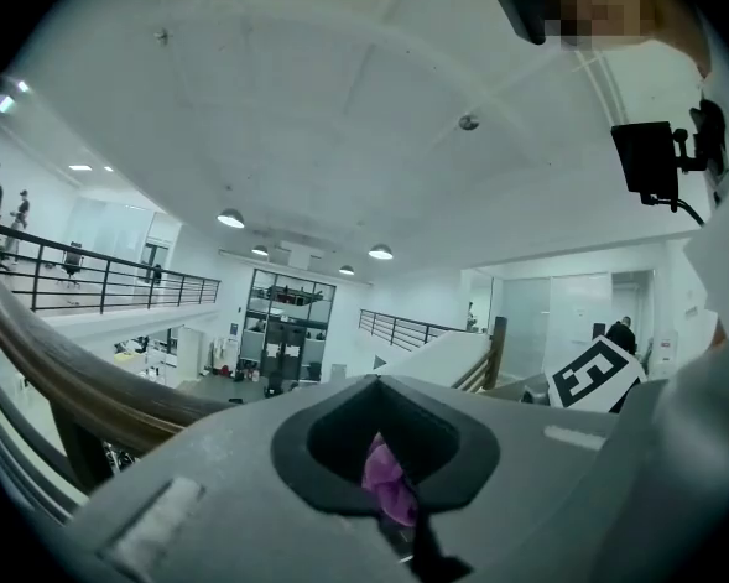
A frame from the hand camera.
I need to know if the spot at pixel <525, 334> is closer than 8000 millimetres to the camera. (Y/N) Y
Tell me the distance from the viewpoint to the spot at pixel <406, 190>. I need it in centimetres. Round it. About 335 centimetres
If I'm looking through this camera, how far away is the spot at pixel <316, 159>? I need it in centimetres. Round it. About 290 centimetres
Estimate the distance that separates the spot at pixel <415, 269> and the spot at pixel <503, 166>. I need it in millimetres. About 2885 millimetres
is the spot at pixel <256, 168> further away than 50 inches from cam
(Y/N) Y
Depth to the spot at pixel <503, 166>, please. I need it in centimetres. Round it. About 215 centimetres
